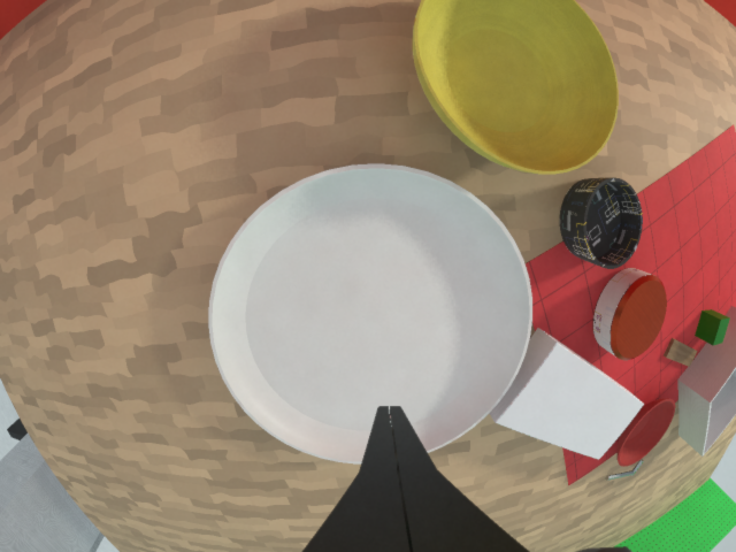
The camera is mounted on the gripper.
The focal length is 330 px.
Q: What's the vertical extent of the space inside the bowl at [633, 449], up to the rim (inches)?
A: 1 inch
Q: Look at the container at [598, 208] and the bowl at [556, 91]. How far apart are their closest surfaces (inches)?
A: 1 inch
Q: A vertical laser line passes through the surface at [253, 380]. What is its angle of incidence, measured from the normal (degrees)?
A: 30°
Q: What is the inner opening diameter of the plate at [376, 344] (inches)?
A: 9 inches
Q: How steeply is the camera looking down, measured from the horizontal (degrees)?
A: 75°
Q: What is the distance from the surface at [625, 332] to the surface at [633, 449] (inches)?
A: 10 inches
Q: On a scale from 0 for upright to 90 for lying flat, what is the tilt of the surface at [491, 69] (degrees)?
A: 90°
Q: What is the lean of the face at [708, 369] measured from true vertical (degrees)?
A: 0°
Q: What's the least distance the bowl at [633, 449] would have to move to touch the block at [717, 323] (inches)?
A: 4 inches
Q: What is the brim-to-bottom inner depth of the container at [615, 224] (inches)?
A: 1 inch
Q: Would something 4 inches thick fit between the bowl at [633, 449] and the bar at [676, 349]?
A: No
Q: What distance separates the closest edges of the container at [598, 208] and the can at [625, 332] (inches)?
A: 1 inch
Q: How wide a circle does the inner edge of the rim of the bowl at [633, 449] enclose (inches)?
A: 4 inches
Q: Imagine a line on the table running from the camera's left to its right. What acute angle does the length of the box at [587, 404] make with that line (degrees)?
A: 31°
